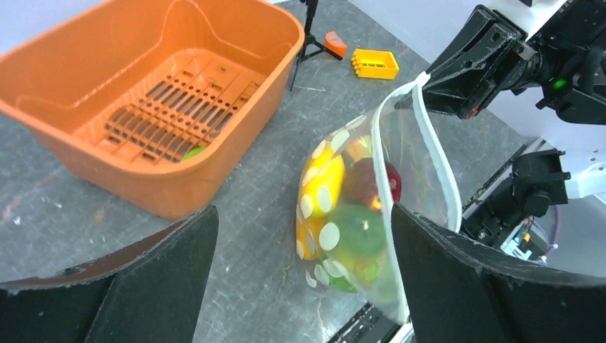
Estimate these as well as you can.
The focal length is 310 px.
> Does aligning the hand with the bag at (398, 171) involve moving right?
Yes.
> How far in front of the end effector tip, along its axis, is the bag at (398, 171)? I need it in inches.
6.0 in.
